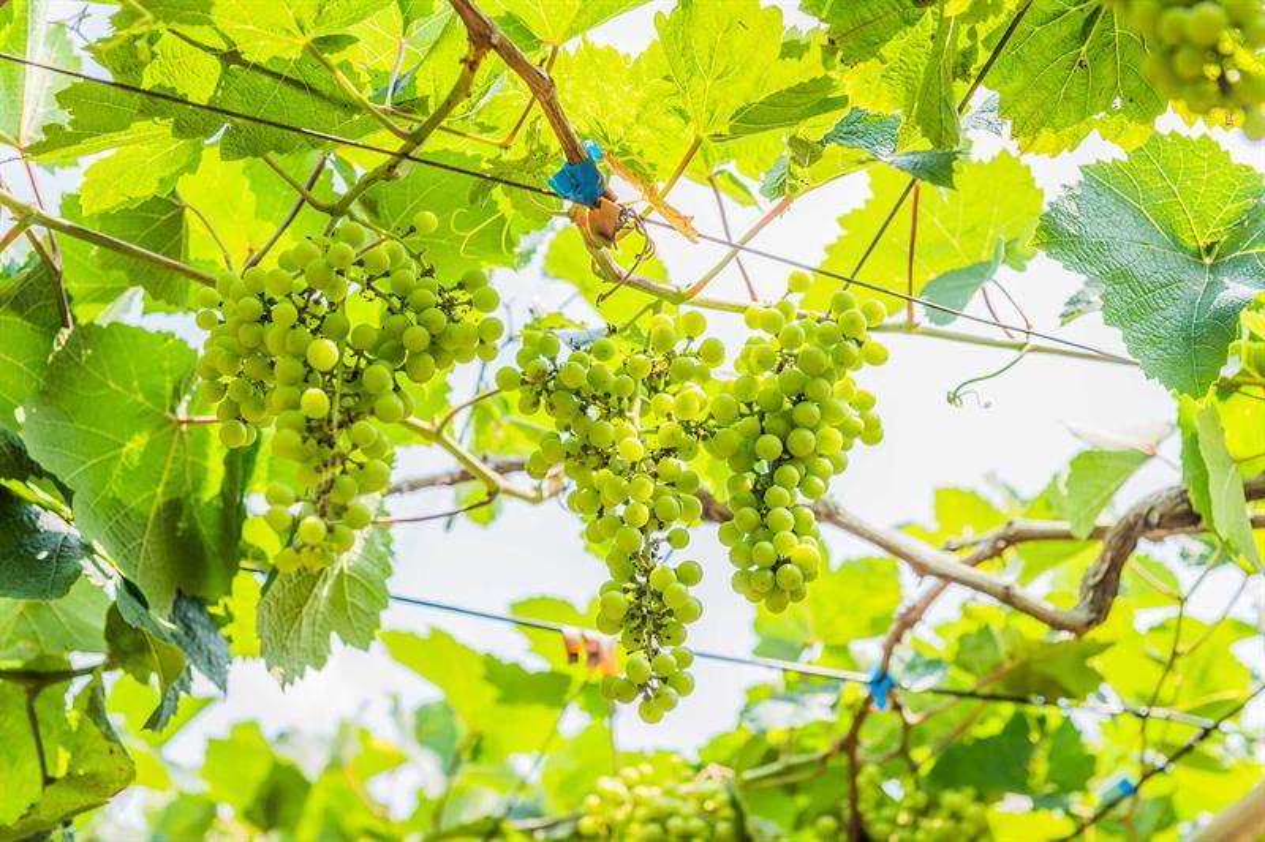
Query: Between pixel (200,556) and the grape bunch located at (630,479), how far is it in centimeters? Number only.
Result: 31.2
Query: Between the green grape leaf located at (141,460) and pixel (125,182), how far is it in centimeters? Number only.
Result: 16.1
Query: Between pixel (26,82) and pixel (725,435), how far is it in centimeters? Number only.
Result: 46.4
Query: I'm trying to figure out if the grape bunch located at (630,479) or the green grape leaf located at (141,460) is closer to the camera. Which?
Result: grape bunch
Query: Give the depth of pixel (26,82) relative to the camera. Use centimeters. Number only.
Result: 101.4
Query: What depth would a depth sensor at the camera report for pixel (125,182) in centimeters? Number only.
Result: 93.5
